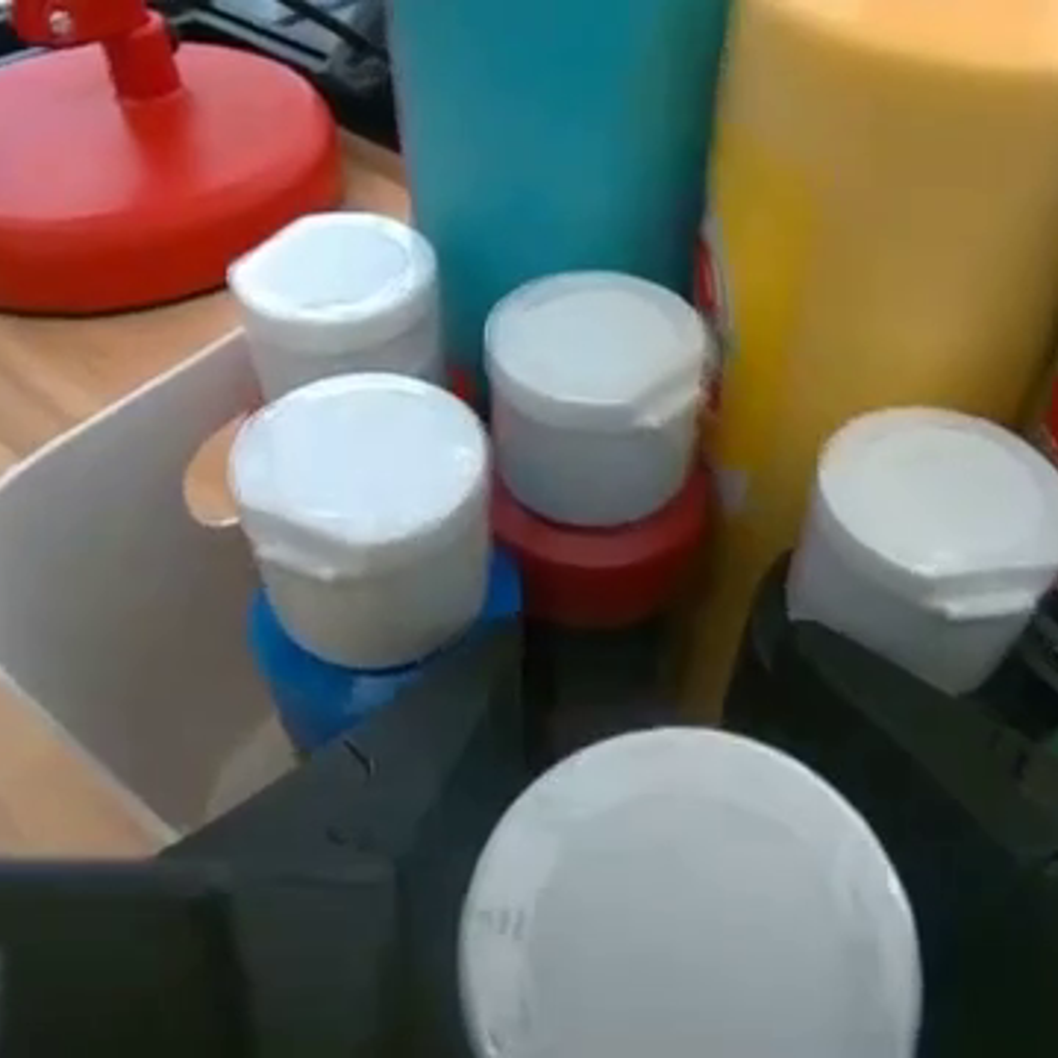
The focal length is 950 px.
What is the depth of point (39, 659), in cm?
12.4
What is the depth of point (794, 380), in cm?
11.5
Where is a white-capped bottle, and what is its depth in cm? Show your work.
Location: (683, 897)
Endpoints: (468, 891), (906, 891)
Size in pixels = 906 − 468 = 438 px
Actual size ≈ 3.0 cm
Depth = focal length × actual size / size in pixels = 950 × 3.0 / 438 = 6.5 cm
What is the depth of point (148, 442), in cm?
14.1
